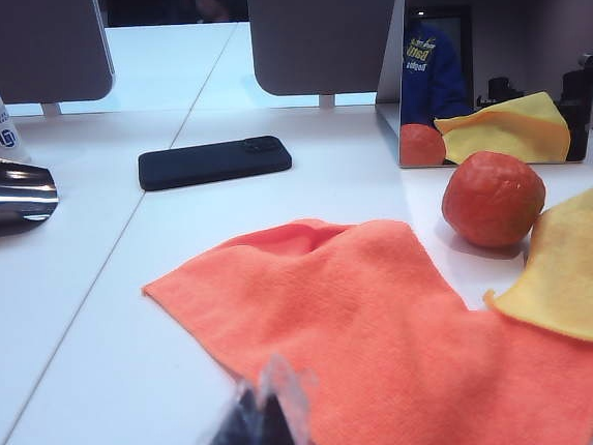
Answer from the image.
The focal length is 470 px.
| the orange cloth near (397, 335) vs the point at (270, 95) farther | The point at (270, 95) |
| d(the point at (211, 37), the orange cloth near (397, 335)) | 106.4 cm |
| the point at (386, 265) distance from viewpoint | 28.8 cm |
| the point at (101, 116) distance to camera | 68.4 cm |
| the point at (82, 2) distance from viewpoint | 61.0 cm |
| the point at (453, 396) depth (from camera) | 22.6 cm |
